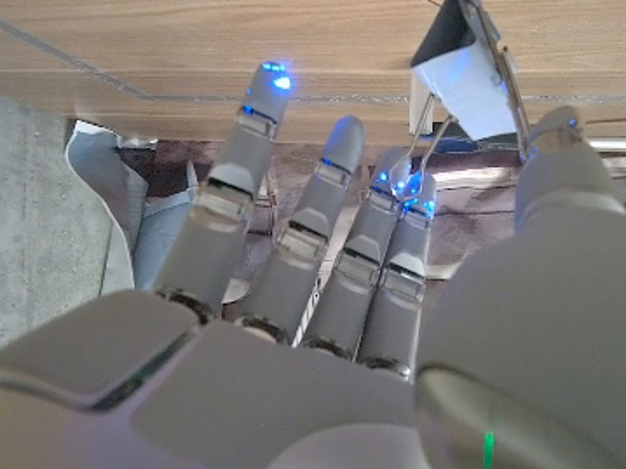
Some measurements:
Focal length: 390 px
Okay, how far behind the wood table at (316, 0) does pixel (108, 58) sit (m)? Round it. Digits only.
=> 0.15
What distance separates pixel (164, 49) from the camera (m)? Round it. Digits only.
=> 0.40
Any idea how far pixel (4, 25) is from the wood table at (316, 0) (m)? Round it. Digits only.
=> 0.29
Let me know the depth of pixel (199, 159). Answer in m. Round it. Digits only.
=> 0.82
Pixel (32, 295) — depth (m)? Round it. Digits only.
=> 0.68
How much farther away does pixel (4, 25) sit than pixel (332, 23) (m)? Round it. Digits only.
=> 0.07
